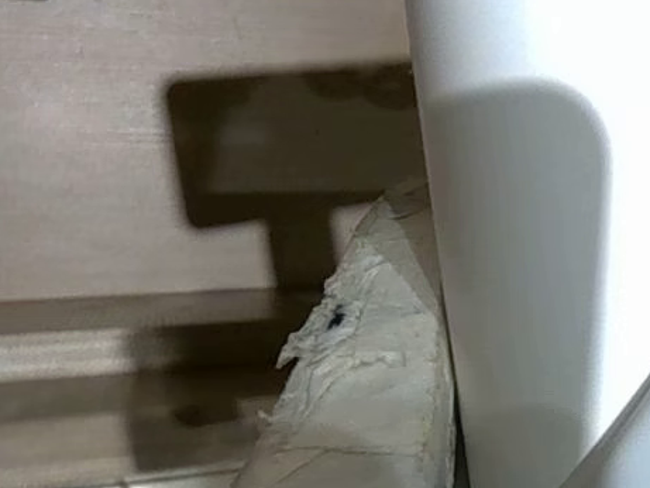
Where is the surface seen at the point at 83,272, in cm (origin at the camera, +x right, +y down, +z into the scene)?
(-12.2, 1.6, 52.0)

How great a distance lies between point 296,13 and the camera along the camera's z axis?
53.8 centimetres

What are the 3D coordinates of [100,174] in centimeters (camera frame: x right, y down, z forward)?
(-11.4, -3.7, 52.3)

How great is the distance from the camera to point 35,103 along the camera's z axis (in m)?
0.519

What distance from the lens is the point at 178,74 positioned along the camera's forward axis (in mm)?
529

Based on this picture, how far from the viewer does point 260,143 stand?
1.753 feet

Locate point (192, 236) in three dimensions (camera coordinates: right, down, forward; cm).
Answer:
(-6.9, -0.4, 52.9)

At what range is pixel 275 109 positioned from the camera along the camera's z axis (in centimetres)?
53.6

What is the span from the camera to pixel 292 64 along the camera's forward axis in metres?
0.537

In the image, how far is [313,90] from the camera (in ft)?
1.766

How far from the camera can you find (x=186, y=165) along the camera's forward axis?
52.8 cm

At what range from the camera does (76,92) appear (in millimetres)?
521
